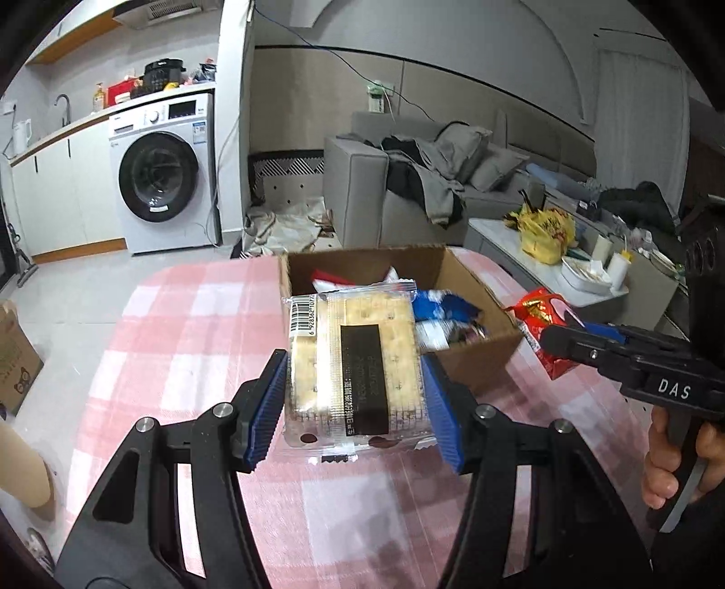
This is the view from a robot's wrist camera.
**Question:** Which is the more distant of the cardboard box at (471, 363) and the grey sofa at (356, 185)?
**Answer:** grey sofa

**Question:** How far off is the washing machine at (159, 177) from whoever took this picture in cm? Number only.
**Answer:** 144.3

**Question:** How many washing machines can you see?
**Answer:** Just one

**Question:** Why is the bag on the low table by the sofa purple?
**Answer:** The bag on that table is actually yellow, not purple.

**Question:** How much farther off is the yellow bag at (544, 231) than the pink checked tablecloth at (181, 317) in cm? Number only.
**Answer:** 57.8

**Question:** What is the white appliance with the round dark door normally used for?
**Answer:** It is normally used for washing clothes.

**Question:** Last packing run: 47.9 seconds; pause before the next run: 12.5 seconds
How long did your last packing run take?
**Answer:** 47.9 seconds

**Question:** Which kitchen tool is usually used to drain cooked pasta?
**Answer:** A colander

